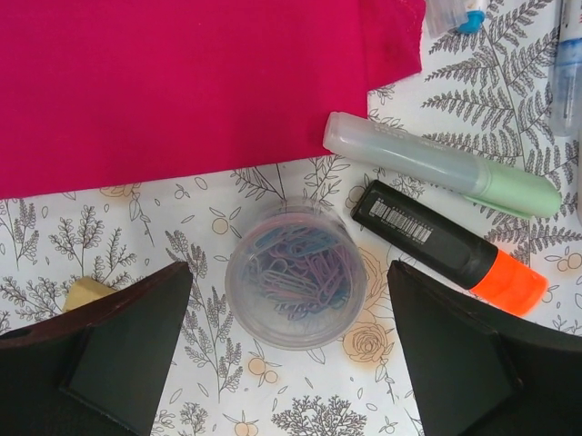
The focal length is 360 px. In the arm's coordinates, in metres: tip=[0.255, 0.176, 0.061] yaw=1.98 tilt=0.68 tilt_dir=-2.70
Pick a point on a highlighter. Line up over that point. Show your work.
Highlighter: at (461, 256)
Going straight down, the gripper lands at: (288, 267)
Gap right in the image ≈ 0.087 m
Gap up in the image ≈ -0.004 m
Image right, in the arm's axes = (cos(yaw), sin(yaw)) = (cos(1.98), sin(1.98)) = (-0.398, 0.917)
Image up, in the arm's axes = (-sin(yaw), cos(yaw)) = (-0.917, -0.398)
Move = gap right × image right + gap up × image up = 0.087 × (-0.398, 0.917) + (-0.004) × (-0.917, -0.398) = (-0.031, 0.081) m
Target = tip + move = (0.255, 0.176) + (-0.031, 0.081) = (0.224, 0.257) m
Distance to move = √((-0.031)² + 0.081²) = 0.087 m
Lined up before the move (within 0.02 m)? 0.087 ≥ 0.02, so no
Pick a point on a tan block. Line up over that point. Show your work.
Tan block: at (85, 290)
Going straight down, the gripper lands at: (288, 267)
Gap right in the image ≈ -0.115 m
Gap up in the image ≈ -0.029 m
Image right, in the arm's axes = (cos(yaw), sin(yaw)) = (cos(1.98), sin(1.98)) = (-0.398, 0.917)
Image up, in the arm's axes = (-sin(yaw), cos(yaw)) = (-0.917, -0.398)
Move = gap right × image right + gap up × image up = -0.115 × (-0.398, 0.917) + (-0.029) × (-0.917, -0.398) = (0.072, -0.094) m
Target = tip + move = (0.255, 0.176) + (0.072, -0.094) = (0.327, 0.082) m
Distance to move = √(0.072² + (-0.094)²) = 0.118 m
Lined up before the move (within 0.02 m)? 0.118 ≥ 0.02, so no
